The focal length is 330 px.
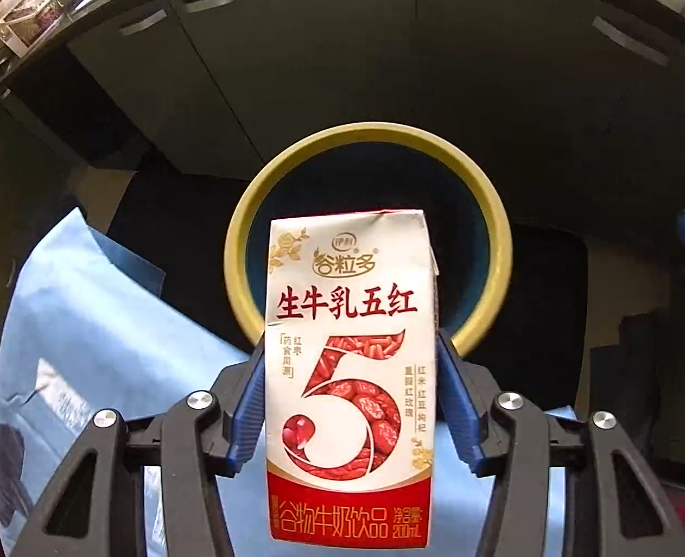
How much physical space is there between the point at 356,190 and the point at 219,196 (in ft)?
2.761

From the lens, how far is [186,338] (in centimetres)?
25.0

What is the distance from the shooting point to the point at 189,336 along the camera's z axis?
0.838ft

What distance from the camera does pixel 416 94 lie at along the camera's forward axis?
1.610ft

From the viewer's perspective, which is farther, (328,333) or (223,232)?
(223,232)

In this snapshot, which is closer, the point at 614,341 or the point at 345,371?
the point at 345,371

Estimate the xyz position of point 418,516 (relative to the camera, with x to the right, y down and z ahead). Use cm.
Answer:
(2.1, 6.8, 7.5)

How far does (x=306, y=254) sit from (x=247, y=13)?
0.507 metres

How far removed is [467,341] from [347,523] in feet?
0.559

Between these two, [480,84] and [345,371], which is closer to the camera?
[345,371]

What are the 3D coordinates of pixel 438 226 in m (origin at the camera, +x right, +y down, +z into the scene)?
(0.106, -0.056, 0.354)

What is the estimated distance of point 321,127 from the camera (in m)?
0.656

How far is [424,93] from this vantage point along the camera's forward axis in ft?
1.588

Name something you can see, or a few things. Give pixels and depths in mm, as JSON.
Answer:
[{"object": "bin", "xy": [501, 247], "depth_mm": 235}, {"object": "milk carton", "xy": [350, 377], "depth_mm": 91}]

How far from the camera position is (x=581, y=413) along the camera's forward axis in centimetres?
72.8

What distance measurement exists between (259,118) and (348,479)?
738mm

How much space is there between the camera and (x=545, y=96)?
392mm

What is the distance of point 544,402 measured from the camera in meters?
0.744
